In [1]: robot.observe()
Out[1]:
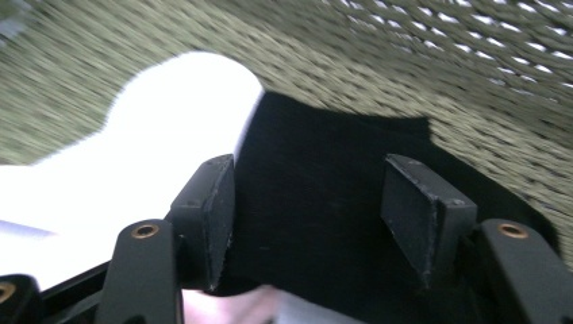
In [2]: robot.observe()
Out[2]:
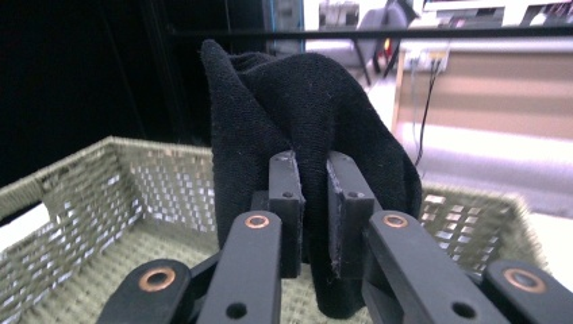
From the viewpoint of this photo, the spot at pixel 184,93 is 1.386 m away.
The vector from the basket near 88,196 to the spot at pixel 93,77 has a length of 0.981 m.
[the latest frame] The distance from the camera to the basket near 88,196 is 0.308 m.
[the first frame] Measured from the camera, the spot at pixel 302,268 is 0.115 m away.
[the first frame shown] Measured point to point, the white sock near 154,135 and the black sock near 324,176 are 0.092 m apart.
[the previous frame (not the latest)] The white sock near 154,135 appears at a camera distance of 0.156 m.
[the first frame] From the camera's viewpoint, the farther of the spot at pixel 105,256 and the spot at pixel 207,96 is the spot at pixel 207,96.
